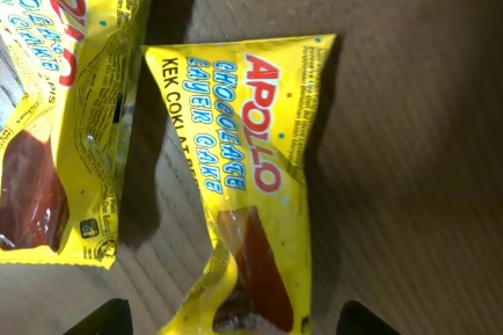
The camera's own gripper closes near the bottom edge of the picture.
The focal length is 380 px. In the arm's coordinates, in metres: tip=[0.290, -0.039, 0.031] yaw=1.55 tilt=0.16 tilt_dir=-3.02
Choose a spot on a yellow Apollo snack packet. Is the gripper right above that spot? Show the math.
Yellow Apollo snack packet: at (240, 87)
Where the gripper would land: (228, 295)
Error right in the picture: about 0.003 m
Error up in the picture: about 0.056 m
Picture right, in the arm's axes = (cos(yaw), sin(yaw)) = (cos(1.55), sin(1.55)) = (0.021, 1.000)
Picture up, in the arm's axes = (-sin(yaw), cos(yaw)) = (-1.000, 0.021)
Move = error right * picture right + error up * picture up = 0.003 * (0.021, 1.000) + 0.056 * (-1.000, 0.021) = (-0.056, 0.004) m
Target = tip + move = (0.290, -0.039) + (-0.056, 0.004) = (0.234, -0.035) m
Distance to move = sqrt((-0.056)^2 + 0.004^2) = 0.056 m
Lined up (within 0.02 m)? 0.056 >= 0.02, so no
